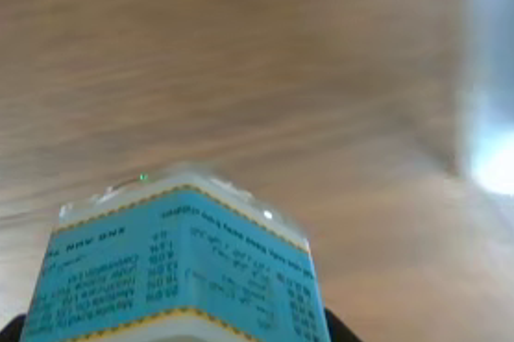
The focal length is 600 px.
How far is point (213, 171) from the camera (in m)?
0.244
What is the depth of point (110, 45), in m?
0.219
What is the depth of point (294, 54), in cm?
22.2
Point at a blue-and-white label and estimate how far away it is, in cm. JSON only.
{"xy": [167, 257], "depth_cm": 7.7}
